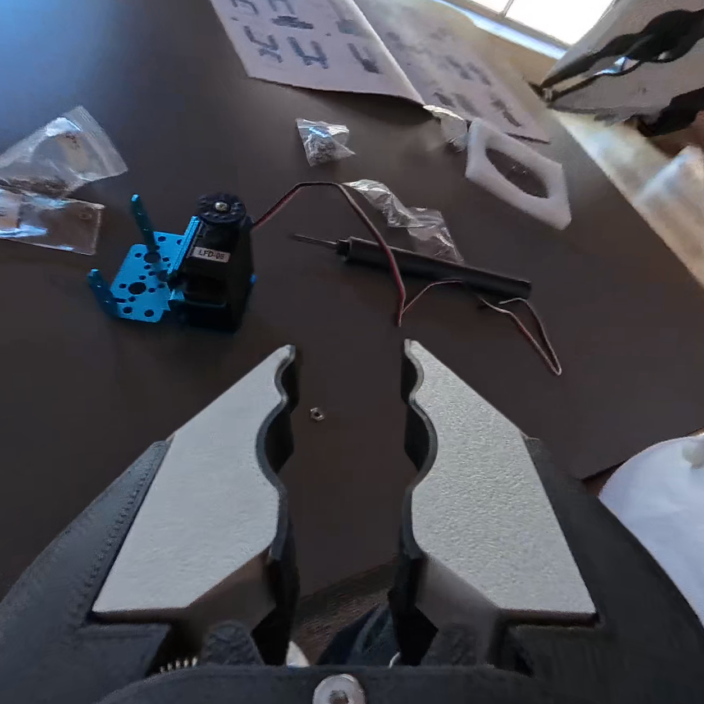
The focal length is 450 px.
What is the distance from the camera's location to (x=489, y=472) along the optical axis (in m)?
0.084

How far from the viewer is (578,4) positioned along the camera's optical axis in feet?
14.408

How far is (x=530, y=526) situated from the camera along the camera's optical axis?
0.238 ft

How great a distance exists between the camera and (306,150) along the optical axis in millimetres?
364

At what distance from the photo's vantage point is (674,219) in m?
3.968

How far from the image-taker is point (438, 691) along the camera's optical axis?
4.8 centimetres

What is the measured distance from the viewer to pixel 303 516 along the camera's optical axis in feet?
0.634

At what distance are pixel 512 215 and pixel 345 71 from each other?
0.214m

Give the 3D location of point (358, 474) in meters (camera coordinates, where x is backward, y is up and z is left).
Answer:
(-0.216, -0.061, -0.003)

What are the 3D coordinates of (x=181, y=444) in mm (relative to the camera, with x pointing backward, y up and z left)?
(-92, -20, 35)

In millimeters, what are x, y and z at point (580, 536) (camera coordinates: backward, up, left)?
(-71, -30, -37)

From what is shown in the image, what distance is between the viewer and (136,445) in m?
0.184

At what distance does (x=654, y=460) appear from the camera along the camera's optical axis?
0.883ft
